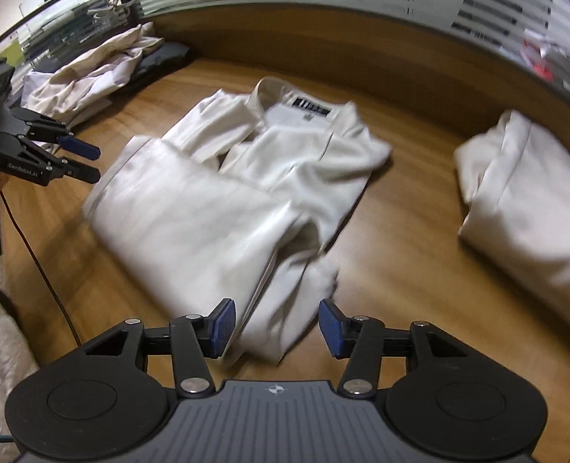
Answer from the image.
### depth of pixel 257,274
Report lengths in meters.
about 0.182 meters

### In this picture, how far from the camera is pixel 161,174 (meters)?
about 0.254 meters

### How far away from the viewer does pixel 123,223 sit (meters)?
about 0.230 meters

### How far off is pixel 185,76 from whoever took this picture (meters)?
about 0.455 meters

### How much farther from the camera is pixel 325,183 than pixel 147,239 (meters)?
about 0.036 meters

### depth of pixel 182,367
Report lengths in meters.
about 0.062 meters

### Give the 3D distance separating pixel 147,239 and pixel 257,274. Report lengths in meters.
about 0.106 meters

